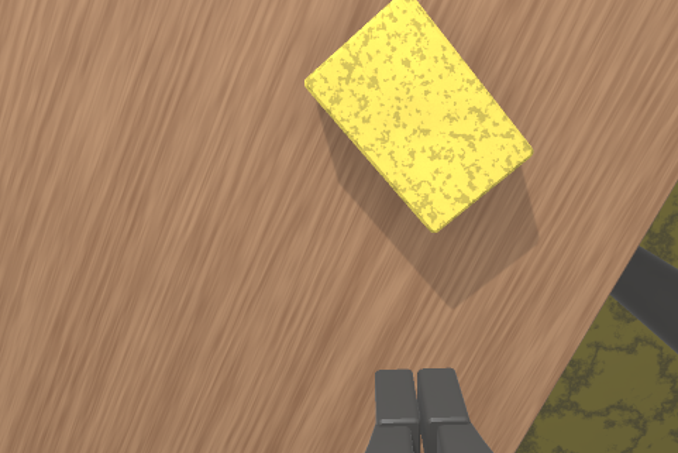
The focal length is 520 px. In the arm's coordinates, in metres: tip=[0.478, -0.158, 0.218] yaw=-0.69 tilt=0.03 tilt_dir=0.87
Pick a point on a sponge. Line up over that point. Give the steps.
Sponge: pixel (419, 113)
Where the gripper would land: (380, 188)
Gap right in the picture: about 0.020 m
Gap up in the picture: about 0.049 m
Picture right, in the arm's axes = (cos(yaw), sin(yaw)) = (cos(-0.69), sin(-0.69)) = (0.771, -0.637)
Picture up, in the arm's axes = (-sin(yaw), cos(yaw)) = (0.637, 0.771)
Move = gap right * picture right + gap up * picture up = 0.020 * (0.771, -0.637) + 0.049 * (0.637, 0.771) = (0.047, 0.025) m
Target = tip + move = (0.478, -0.158) + (0.047, 0.025) = (0.525, -0.133) m
Length of the move = sqrt(0.047^2 + 0.025^2) = 0.053 m
Lined up already (within 0.02 m)? 0.053 >= 0.02, so no
